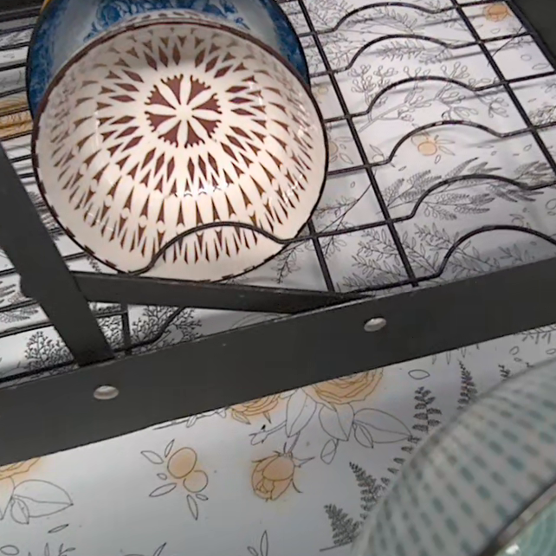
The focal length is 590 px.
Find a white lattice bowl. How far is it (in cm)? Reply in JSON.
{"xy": [177, 144], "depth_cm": 25.4}
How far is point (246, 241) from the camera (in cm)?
27.5
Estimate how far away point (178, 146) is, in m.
0.256
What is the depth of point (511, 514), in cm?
6.4
